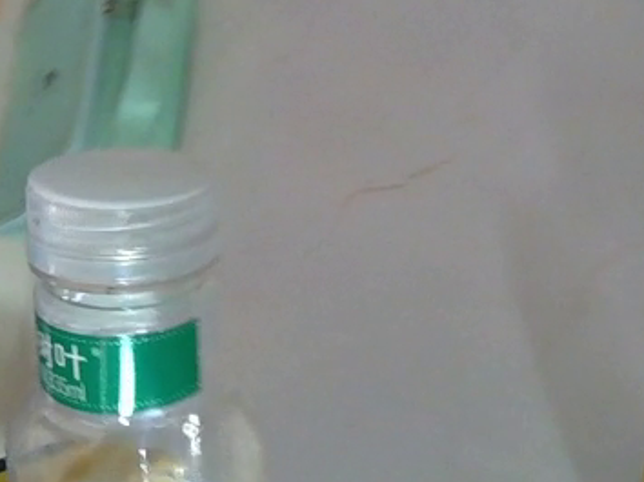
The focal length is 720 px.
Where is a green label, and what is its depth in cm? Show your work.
Pixel: (124, 375)
Edge pixels: (41, 365), (198, 369)
Apparent size = sqrt((198 - 41)^2 + (369 - 365)^2) = 157 px
True size ≈ 3.2 cm
Depth = focal length * true size / apparent size = 720 * 3.2 / 157 = 14.7 cm
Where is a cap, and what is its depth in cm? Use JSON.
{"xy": [119, 217], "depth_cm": 13.6}
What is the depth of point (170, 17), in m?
0.606
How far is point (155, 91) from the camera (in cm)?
58.6
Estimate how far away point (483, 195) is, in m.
0.342
